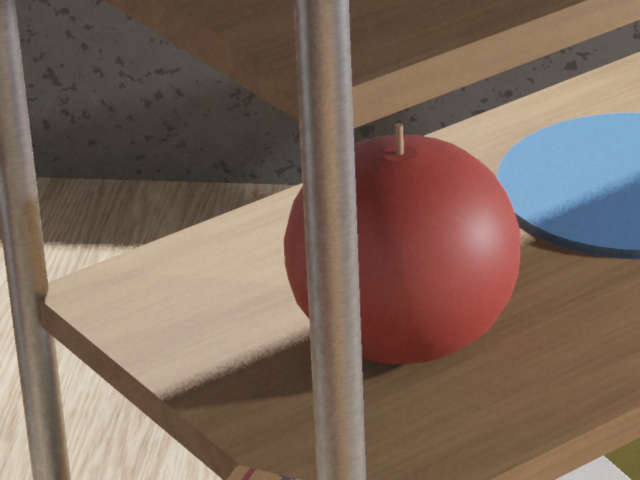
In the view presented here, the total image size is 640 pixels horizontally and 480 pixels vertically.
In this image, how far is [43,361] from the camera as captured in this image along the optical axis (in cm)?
82.1

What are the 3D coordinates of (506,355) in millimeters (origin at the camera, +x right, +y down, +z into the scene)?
(62, 38, 766)

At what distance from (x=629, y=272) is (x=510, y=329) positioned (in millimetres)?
56

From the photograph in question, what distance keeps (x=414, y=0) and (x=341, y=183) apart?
71mm

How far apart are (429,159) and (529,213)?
0.110 metres

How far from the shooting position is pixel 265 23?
642mm

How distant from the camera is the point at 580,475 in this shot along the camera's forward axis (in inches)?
33.03

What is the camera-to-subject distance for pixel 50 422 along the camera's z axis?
83.5 cm

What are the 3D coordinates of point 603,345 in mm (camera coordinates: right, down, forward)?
(95, 35, 768)

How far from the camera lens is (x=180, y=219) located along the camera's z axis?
1176 millimetres

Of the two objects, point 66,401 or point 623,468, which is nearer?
point 623,468

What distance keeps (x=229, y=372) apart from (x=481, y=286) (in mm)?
93

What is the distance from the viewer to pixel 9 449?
1010mm

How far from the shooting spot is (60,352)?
107.5 cm

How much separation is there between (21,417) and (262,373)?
0.294 m

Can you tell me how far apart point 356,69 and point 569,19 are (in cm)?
6.9

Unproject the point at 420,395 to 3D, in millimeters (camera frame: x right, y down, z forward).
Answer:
(33, 51, 748)

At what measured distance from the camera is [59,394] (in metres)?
0.834

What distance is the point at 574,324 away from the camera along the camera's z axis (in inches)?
30.71

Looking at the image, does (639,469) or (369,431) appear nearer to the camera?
(369,431)

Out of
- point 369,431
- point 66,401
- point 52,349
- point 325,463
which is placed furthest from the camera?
point 66,401

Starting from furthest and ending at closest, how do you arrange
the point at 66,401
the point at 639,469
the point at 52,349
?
the point at 66,401
the point at 639,469
the point at 52,349
